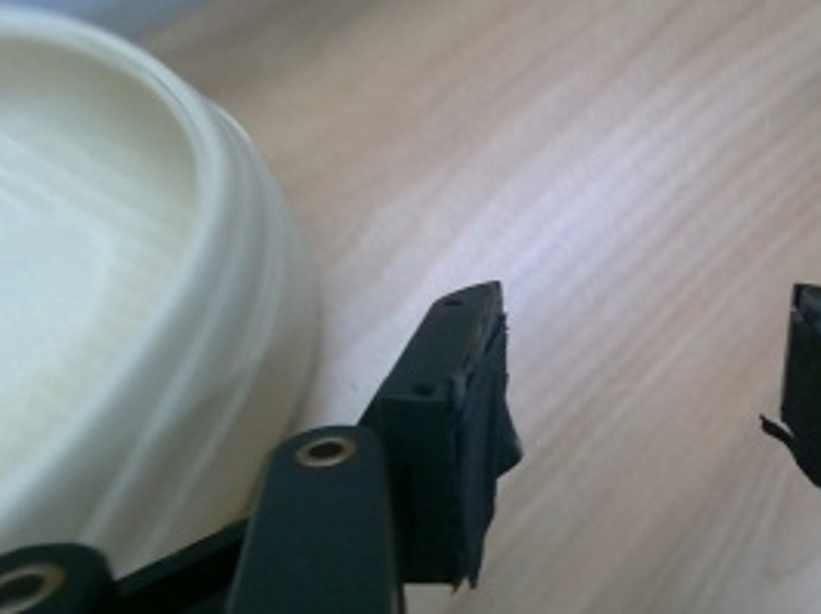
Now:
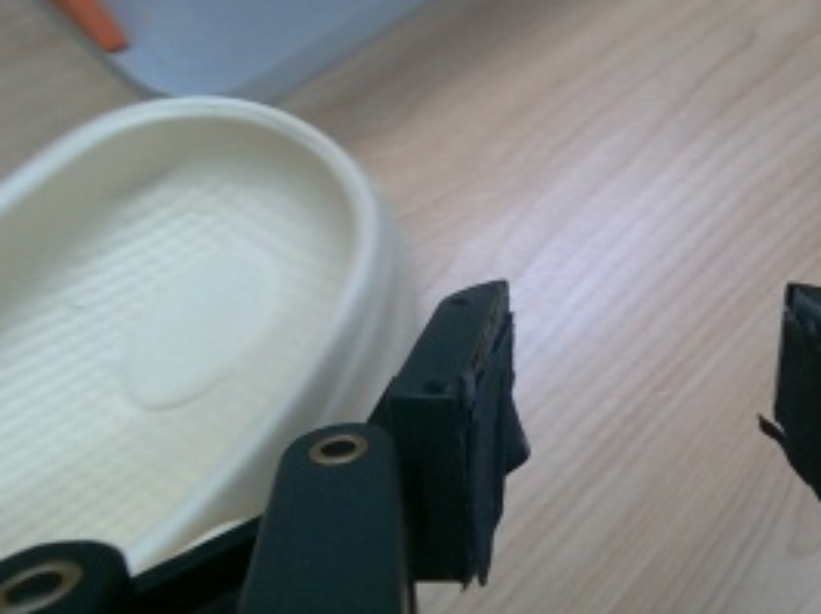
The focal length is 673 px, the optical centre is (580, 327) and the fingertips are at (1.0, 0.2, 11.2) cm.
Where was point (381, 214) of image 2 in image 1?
[227, 168]
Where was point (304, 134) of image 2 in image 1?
[136, 64]
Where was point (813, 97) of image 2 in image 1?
[801, 37]
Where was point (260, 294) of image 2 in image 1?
[93, 272]
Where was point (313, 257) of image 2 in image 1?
[155, 222]
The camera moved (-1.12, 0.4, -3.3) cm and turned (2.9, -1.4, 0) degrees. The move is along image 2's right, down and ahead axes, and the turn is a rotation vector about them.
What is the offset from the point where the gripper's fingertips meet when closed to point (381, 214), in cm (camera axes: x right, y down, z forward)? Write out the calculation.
In image 1: (227, 168)
Lens distortion: small
Corrected for the turn = (227, 168) rotated by (-2.9, 1.4, 0) degrees = (251, 205)
Shift in x = 251 - 381 = -130 px
Pixels from centre = 251 - 580 = -329 px
Depth = (focal length * move right - pixels from centre * move ahead) / shift = (673 * (-1.12) - (-329) * (-3.3)) / (-130) = (-753.76 - 1085.7) / (-130) = -1839.46 / (-130) = 14.1 cm
Right of the camera = (x - centre x) * depth / focal length = (381 - 580) * 14.1 / 673 = -4.2 cm
Down from the camera = (y - centre y) * depth / focal length = (214 - 327) * 14.1 / 673 = -2.4 cm
From the fingertips = (right, down, depth) - fingertips = (-4.2, -2.4, 14.1) - (1.0, 0.2, 11.2) = (-5.2, -2.6, 2.9) cm
Between the fingers? no
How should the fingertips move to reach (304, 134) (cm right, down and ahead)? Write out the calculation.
In image 1: (136, 64)
Lens distortion: small
Corrected for the turn = (136, 64) rotated by (-2.9, 1.4, 0) degrees = (167, 106)
Shift in x = 167 - 304 = -137 px
Pixels from centre = 167 - 580 = -413 px
Depth = (focal length * move right - pixels from centre * move ahead) / shift = (673 * (-1.12) - (-413) * (-3.3)) / (-137) = (-753.76 - 1362.9) / (-137) = -2116.66 / (-137) = 15.5 cm
Right of the camera = (x - centre x) * depth / focal length = (304 - 580) * 15.5 / 673 = -6.4 cm
Down from the camera = (y - centre y) * depth / focal length = (134 - 327) * 15.5 / 673 = -4.4 cm
From the fingertips = (right, down, depth) - fingertips = (-6.4, -4.4, 15.5) - (1.0, 0.2, 11.2) = (-7.4, -4.6, 4.3) cm
Between the fingers? no
